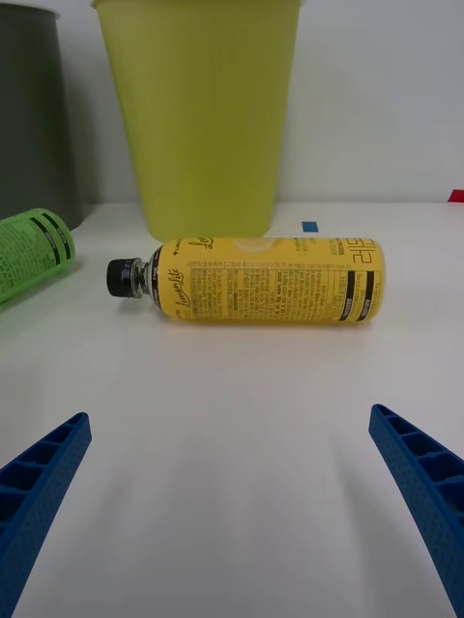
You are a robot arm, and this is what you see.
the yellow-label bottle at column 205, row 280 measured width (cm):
6.3
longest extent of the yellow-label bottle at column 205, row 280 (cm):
20.4
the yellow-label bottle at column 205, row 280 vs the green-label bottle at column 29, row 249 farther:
green-label bottle
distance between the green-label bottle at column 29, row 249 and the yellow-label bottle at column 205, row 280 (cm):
17.0
